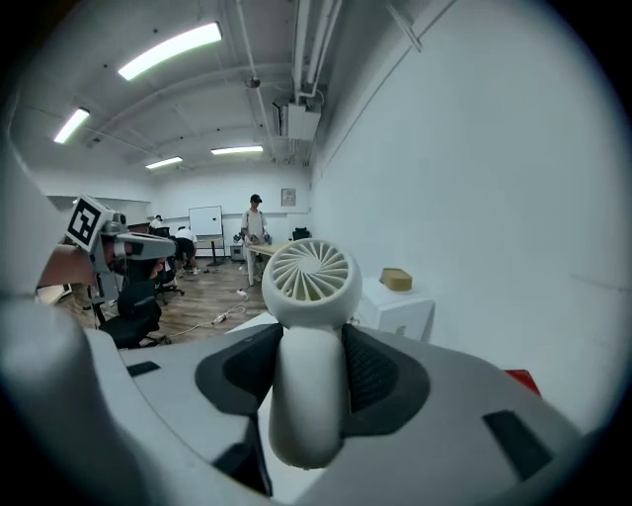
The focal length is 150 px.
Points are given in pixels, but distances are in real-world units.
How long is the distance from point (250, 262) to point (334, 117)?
9.521ft

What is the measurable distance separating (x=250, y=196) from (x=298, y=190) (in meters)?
1.64

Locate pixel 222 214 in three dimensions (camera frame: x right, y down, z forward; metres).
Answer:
(-3.078, -1.203, 4.514)

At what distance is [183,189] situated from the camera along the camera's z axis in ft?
13.25

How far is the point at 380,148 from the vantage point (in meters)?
0.88

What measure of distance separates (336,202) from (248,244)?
1799 millimetres

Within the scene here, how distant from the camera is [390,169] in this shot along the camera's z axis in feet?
2.67

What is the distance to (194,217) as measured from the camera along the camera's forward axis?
4229 millimetres

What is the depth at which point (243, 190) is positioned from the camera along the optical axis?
449.9 centimetres

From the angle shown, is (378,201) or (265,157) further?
(265,157)

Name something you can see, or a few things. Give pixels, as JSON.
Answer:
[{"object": "fan", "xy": [309, 282]}]

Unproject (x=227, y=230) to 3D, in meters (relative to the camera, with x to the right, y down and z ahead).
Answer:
(-2.933, -0.674, 4.643)

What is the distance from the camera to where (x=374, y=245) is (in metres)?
1.07

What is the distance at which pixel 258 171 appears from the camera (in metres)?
4.46

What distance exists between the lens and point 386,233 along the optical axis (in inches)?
36.11

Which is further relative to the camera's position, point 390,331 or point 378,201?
point 378,201

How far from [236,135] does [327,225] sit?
11.096 ft

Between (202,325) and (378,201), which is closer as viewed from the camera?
(378,201)
